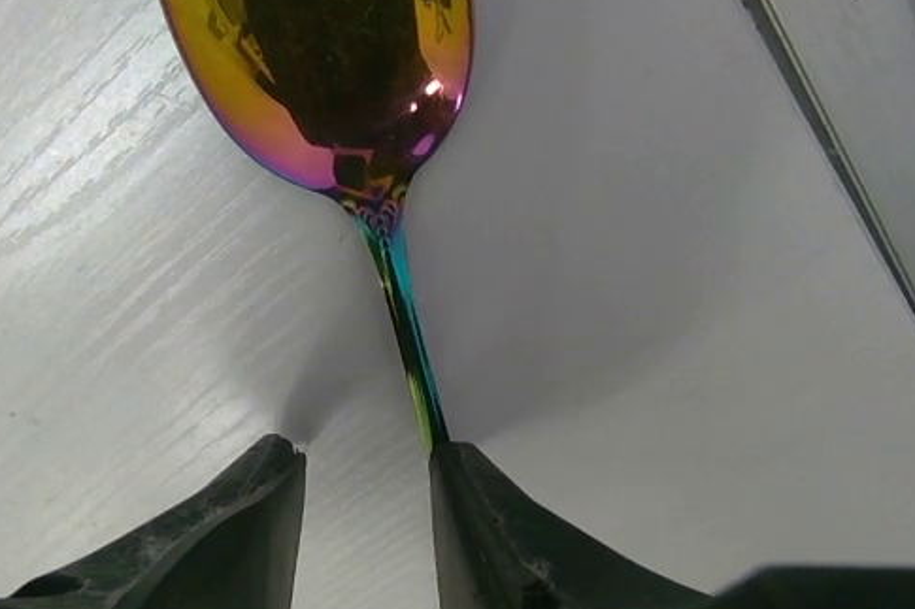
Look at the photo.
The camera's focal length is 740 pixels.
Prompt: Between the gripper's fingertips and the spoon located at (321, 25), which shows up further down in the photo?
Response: The gripper's fingertips.

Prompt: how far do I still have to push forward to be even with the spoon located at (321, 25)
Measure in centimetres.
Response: ~2 centimetres.

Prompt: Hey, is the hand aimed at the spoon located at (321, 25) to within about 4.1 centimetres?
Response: No.

